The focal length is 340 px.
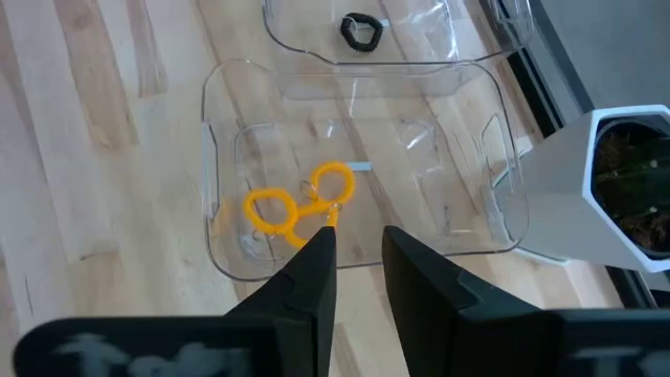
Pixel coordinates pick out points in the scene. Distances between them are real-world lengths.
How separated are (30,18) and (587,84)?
1.960m

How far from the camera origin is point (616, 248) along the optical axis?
0.255 m

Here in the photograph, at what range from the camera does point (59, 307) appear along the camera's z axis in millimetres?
299

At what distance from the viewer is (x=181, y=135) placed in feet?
1.145

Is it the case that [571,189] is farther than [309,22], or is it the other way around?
[309,22]

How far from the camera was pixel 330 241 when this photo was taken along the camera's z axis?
0.302 ft

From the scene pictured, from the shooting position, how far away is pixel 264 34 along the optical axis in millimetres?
389

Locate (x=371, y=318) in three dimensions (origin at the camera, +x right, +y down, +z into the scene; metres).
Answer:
(0.038, 0.134, 0.343)

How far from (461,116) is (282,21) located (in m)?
0.240

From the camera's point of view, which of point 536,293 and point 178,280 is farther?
point 536,293

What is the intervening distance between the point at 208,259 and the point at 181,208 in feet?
0.185

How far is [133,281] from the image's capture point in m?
0.314

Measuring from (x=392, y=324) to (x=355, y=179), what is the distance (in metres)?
0.154

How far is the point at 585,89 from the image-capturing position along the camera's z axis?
5.123 feet

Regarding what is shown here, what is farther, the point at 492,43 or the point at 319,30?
the point at 492,43

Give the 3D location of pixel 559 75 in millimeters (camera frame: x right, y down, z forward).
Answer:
(1043, -510, 1552)

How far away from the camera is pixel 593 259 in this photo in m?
0.280
